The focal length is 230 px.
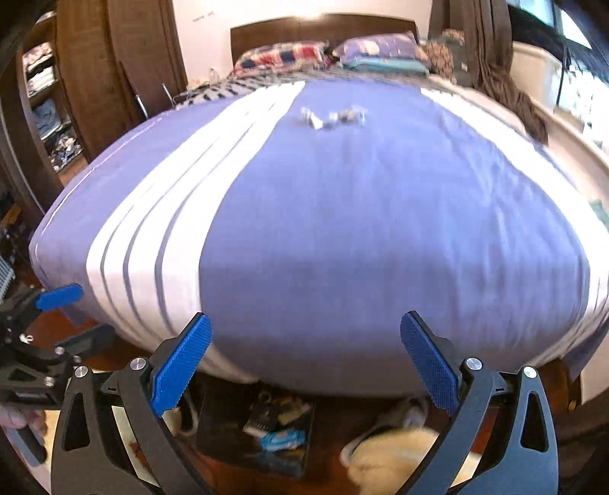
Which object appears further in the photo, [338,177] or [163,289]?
[338,177]

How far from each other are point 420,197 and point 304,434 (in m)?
0.549

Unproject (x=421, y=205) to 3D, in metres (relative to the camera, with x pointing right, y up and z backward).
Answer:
(0.107, 0.042, -0.190)

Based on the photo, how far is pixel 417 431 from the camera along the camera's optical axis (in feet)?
0.960

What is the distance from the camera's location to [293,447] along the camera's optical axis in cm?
41.1

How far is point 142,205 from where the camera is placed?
9.80 inches

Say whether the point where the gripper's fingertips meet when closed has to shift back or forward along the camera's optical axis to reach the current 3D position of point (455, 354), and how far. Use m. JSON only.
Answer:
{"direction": "back", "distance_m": 0.064}

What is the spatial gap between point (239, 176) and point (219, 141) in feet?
0.568

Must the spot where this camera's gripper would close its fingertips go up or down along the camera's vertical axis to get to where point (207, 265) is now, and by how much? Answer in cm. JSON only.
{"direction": "up", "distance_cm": 2.5}

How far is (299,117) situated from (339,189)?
0.907ft

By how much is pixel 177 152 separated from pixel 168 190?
0.540 feet

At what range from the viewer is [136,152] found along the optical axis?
1.494 ft

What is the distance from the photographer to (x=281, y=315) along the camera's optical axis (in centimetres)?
16.9

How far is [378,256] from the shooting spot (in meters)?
0.165

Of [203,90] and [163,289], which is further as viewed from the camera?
[203,90]

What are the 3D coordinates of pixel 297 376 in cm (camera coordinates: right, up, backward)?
(-0.6, -11.5, -19.4)

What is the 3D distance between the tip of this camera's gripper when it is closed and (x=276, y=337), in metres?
0.057

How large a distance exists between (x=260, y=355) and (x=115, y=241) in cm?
21.2

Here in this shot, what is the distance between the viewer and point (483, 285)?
0.478 feet

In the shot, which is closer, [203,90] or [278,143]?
[278,143]

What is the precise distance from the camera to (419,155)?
0.845ft

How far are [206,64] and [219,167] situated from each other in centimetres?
213.3

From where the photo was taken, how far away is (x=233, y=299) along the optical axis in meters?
0.174

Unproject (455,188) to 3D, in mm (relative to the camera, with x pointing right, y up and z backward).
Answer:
(164, 68, -208)

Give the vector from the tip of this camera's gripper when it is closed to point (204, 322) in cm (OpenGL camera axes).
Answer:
(-4.9, 0.2, 2.7)

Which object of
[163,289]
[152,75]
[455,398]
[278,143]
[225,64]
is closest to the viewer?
[455,398]

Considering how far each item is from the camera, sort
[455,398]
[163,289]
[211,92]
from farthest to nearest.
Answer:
1. [211,92]
2. [163,289]
3. [455,398]
